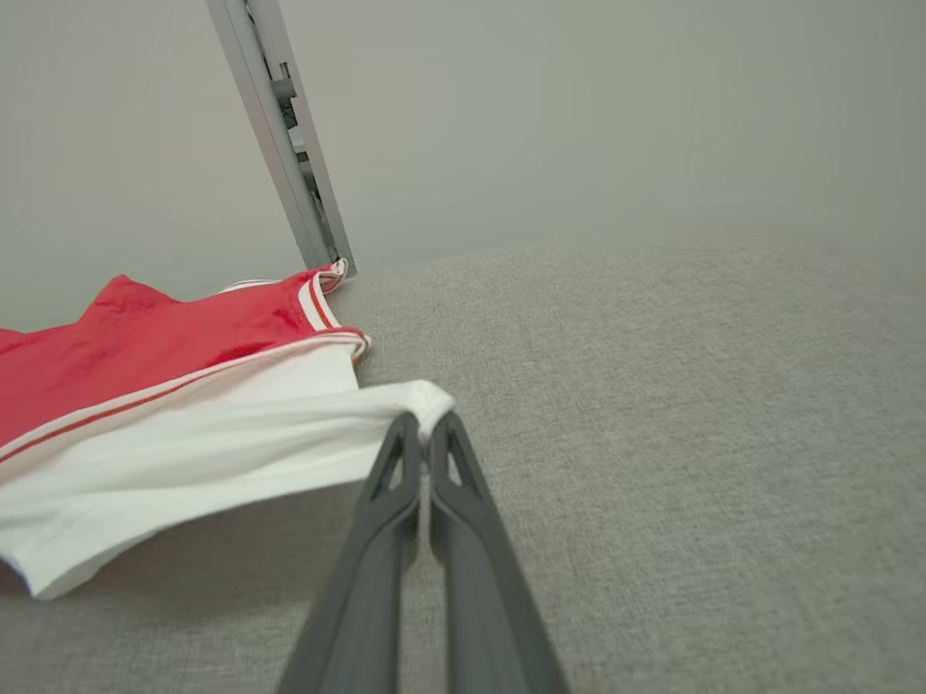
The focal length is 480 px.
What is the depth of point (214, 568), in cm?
16.7
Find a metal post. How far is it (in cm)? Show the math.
Pixel: (280, 126)
Opposite edges: (256, 138), (311, 119)
Size in the image = √((311 − 256)² + (138 − 119)²) = 58 px
Real size ≈ 6.9 cm
Depth = focal length × real size ÷ size in the image = 480 × 6.9 ÷ 58 = 57.1 cm
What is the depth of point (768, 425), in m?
0.179
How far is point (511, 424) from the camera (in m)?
0.199
